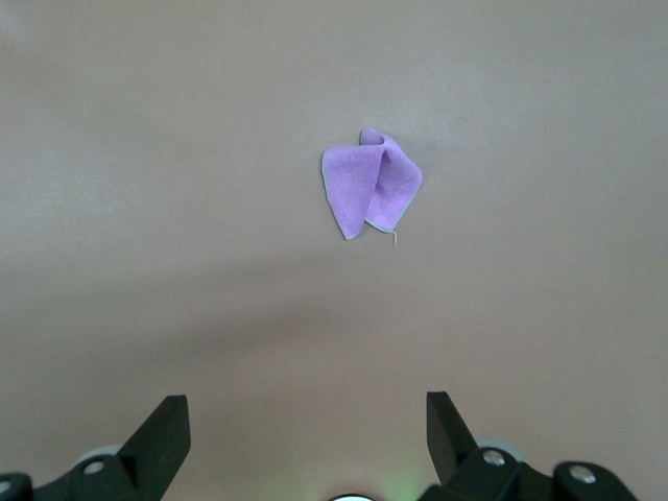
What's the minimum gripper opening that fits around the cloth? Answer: 136 millimeters.
